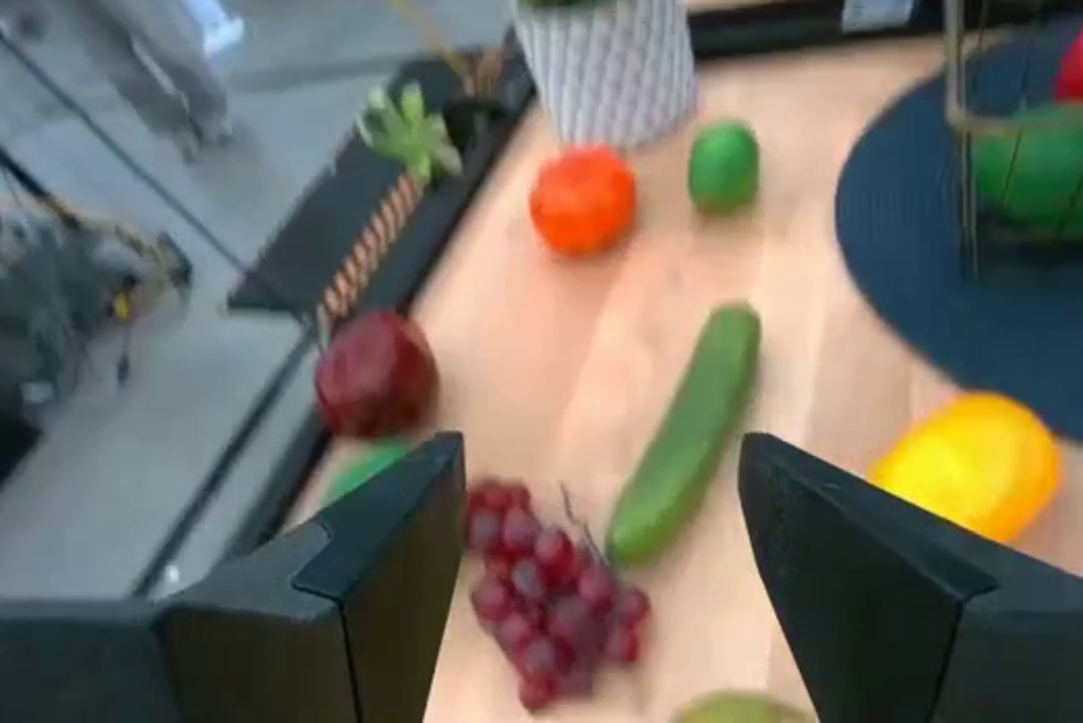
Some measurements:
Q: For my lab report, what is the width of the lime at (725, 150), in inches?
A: 1.8 in
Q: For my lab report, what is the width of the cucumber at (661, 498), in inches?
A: 1.3 in
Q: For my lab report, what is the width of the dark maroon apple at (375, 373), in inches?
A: 2.9 in
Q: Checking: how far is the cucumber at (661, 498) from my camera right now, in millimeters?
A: 325 mm
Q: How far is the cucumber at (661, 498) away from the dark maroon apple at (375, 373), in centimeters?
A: 18.4 cm
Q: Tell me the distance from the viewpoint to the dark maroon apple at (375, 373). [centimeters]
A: 40.2 cm
